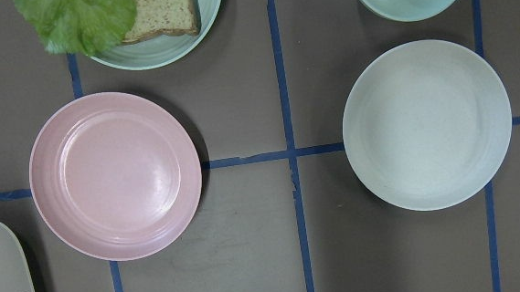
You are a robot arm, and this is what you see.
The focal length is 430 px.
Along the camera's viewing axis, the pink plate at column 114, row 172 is 20.3 inches out.
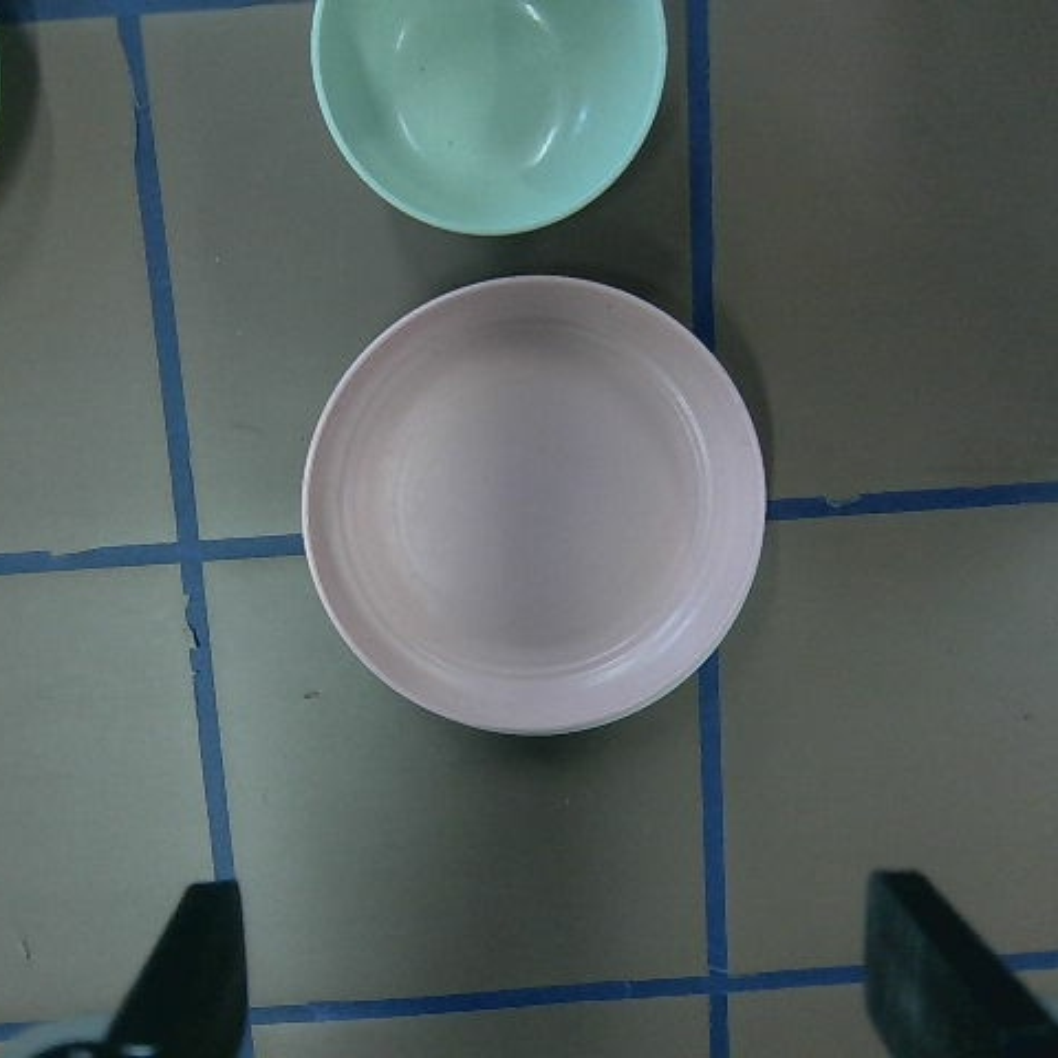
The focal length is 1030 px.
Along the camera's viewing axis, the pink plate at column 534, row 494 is 18.4 inches out.
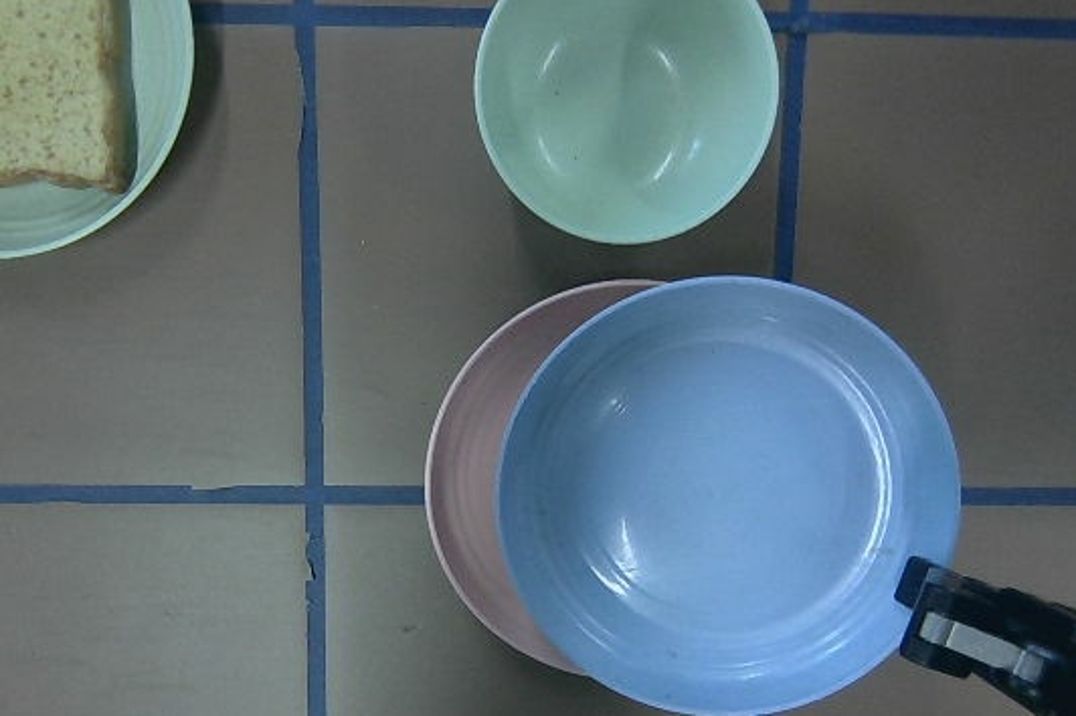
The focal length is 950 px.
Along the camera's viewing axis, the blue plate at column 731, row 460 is 16.6 inches out.
